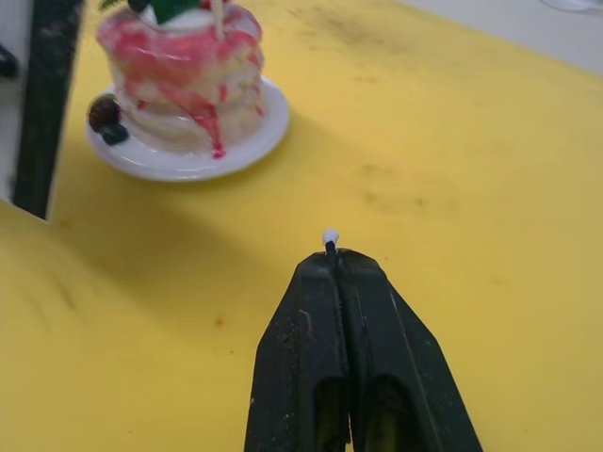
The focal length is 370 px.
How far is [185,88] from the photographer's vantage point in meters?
0.178

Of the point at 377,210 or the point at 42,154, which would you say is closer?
the point at 42,154

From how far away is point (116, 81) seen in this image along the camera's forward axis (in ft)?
0.627

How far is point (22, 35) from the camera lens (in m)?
0.082

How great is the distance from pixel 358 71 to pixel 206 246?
0.673 ft

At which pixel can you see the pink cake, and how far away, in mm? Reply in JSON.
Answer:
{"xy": [189, 66], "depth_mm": 173}

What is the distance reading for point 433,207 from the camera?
20.9cm

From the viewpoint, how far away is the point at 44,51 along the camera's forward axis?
0.274ft

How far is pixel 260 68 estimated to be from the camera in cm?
20.1

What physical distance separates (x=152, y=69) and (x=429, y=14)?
0.329 metres

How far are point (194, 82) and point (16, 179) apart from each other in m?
0.097

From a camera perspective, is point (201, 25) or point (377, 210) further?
point (377, 210)

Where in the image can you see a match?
[330,236]

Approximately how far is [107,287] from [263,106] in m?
0.132

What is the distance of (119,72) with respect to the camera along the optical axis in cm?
18.2

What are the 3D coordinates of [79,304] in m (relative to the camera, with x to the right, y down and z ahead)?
(-0.097, 0.035, 0.157)

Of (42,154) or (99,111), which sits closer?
(42,154)

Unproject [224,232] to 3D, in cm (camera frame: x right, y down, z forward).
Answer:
(-4.0, 0.5, 18.9)

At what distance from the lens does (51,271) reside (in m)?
0.166
